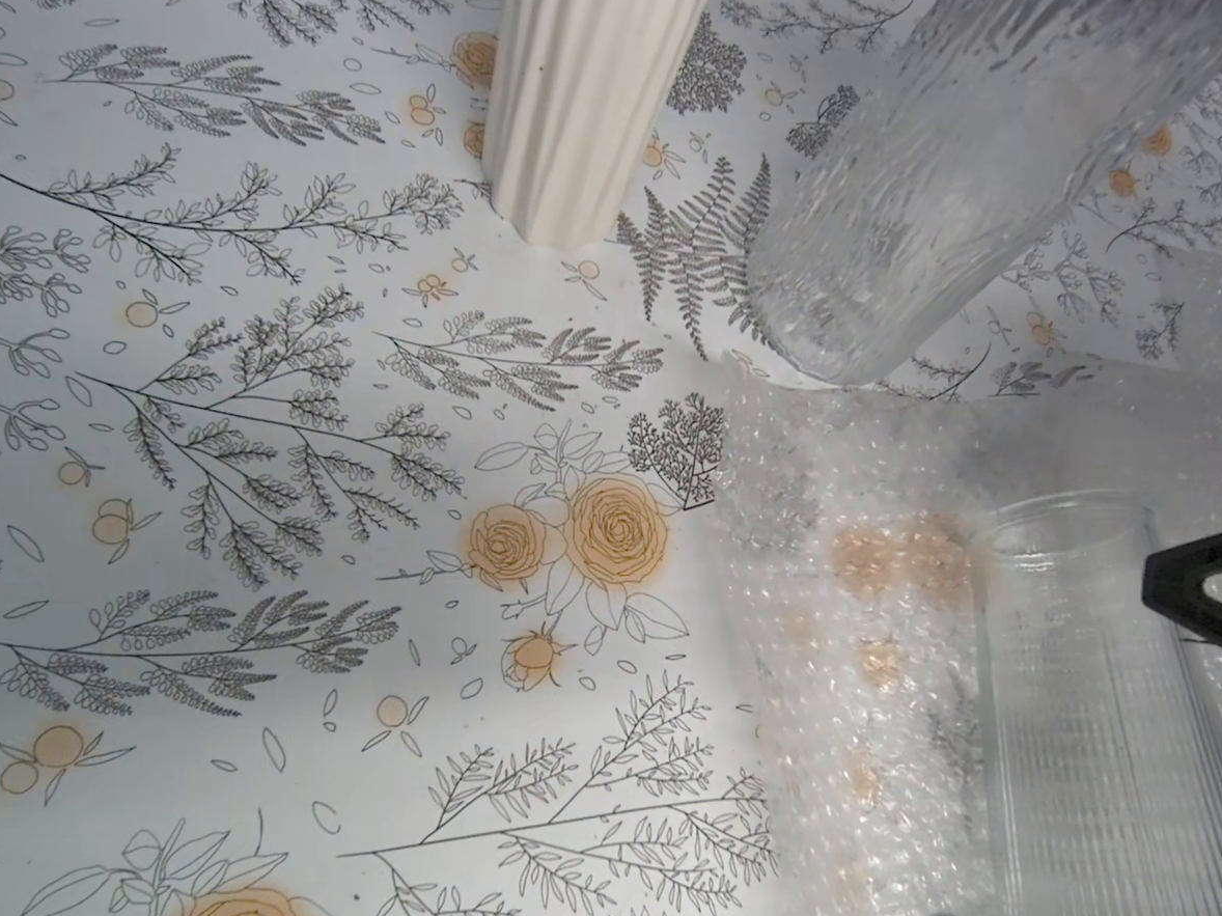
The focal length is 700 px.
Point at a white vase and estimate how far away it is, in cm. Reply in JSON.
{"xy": [604, 4], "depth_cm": 18.9}
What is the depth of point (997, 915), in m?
0.26
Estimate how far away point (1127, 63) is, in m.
0.18
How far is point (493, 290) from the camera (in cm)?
27.0
